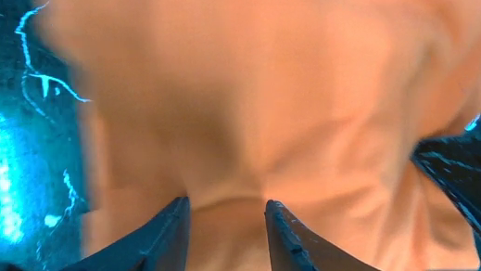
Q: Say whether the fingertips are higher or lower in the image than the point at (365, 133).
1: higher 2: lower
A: 2
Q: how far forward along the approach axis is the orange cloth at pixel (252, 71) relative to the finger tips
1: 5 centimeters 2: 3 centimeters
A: 1
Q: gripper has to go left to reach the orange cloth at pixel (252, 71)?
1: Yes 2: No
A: 2
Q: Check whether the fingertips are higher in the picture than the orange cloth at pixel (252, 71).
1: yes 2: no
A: 2
